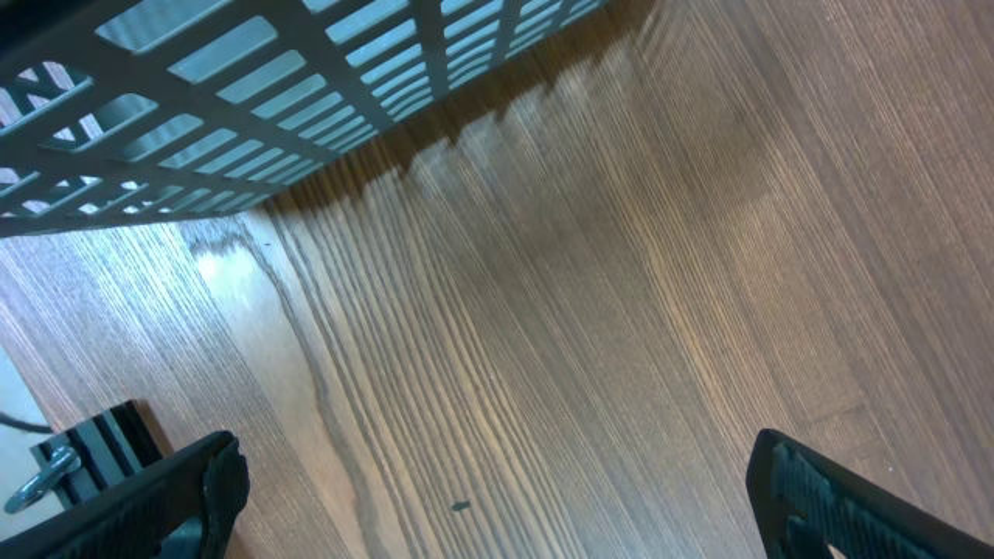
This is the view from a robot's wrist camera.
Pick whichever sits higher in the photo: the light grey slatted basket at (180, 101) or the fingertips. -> the light grey slatted basket at (180, 101)
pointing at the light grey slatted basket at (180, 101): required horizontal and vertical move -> left by 8.6 cm, then up by 5.6 cm
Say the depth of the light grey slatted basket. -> approx. 13.6 cm
